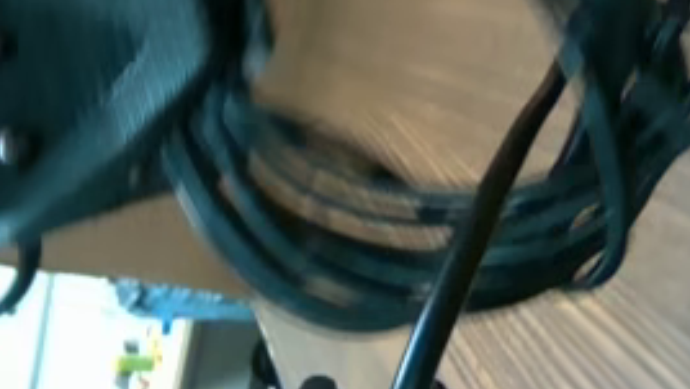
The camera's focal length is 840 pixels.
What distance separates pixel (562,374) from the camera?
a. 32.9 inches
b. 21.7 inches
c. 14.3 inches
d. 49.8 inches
c
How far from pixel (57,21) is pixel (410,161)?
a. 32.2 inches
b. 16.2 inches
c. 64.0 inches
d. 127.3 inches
b
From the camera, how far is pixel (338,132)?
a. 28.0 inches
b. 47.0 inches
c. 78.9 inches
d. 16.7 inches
a
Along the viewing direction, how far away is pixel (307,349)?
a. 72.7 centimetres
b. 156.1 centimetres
a
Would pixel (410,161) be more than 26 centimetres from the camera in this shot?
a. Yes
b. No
a
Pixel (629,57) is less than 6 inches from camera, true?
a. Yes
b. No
a
